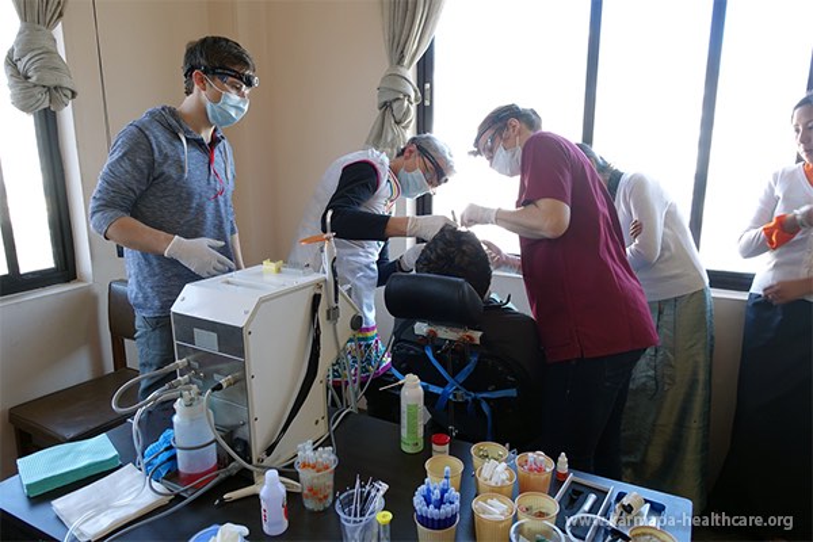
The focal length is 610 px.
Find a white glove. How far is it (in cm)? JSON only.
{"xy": [199, 255], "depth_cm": 191.9}
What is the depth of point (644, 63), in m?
2.827
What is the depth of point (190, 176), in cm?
205.8
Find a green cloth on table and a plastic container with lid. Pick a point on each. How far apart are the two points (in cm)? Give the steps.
Green cloth on table: at (67, 464), depth ≈ 145.5 cm
Plastic container with lid: at (194, 441), depth ≈ 140.1 cm
Offset across the image ≈ 33.0 cm
Depth offset = 145.5 - 140.1 = 5.4 cm
Distance = sqrt(offset across the image^2 + depth offset^2) = sqrt(33.0^2 + 5.4^2) = 33.4 cm
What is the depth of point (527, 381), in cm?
179.5
